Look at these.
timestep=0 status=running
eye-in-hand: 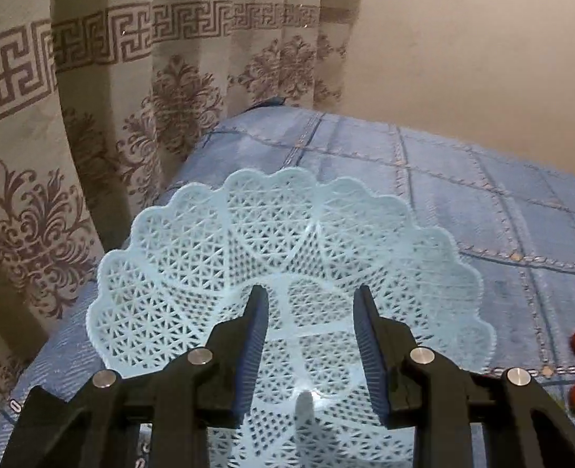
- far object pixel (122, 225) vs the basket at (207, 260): pixel (122, 225)
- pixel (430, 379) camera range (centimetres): 6.7
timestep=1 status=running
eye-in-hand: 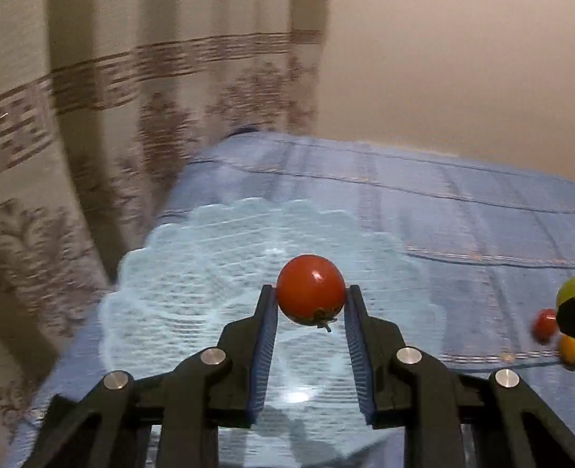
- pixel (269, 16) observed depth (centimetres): 59.8
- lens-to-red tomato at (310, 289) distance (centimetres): 11.4
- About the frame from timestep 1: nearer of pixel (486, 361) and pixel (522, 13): pixel (486, 361)
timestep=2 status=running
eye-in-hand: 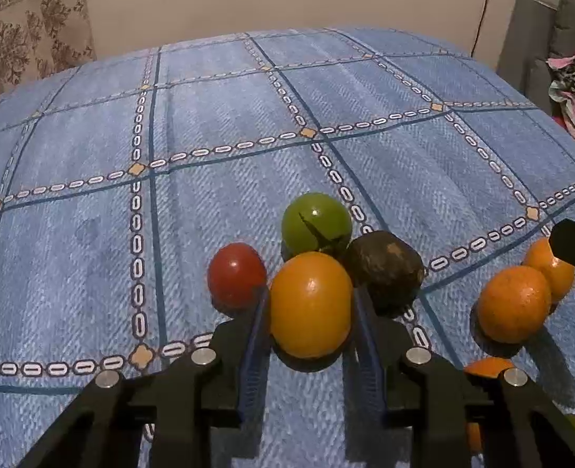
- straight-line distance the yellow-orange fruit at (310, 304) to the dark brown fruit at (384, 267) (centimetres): 3.8
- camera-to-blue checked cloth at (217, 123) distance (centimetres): 23.9
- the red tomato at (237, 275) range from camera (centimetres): 13.5
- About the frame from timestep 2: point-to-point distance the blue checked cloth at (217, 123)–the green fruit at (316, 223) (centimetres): 14.2
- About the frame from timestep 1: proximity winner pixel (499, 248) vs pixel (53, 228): pixel (53, 228)
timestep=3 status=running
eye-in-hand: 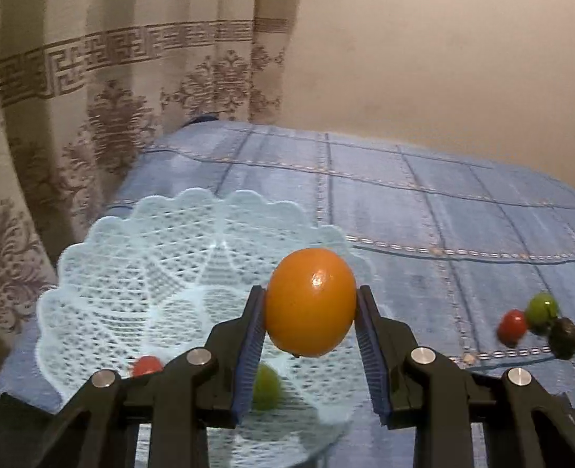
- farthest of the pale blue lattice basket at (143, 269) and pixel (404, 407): pale blue lattice basket at (143, 269)
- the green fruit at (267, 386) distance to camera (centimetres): 17.1
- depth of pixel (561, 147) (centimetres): 98.5
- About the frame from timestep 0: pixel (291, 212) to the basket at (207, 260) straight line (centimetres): 7.3
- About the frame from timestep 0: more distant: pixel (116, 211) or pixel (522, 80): pixel (522, 80)
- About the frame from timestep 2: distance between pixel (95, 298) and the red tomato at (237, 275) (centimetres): 8.1
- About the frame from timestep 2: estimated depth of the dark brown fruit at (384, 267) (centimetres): 13.4
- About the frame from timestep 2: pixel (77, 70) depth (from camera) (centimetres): 33.6
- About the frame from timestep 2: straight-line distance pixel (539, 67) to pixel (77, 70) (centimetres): 159.9
